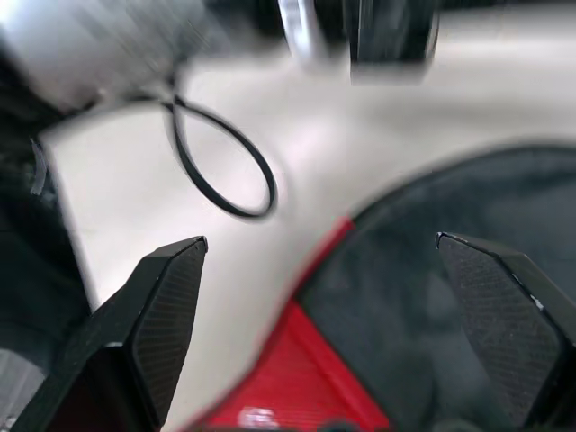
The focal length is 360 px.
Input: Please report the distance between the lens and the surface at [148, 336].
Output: ~6.5 cm.
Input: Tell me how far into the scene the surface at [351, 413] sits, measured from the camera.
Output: ~15.5 cm.
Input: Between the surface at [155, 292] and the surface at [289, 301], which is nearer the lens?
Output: The surface at [155, 292].
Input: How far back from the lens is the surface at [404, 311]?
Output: ~17.4 cm.
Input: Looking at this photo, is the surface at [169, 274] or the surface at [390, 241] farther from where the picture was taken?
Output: The surface at [390, 241].
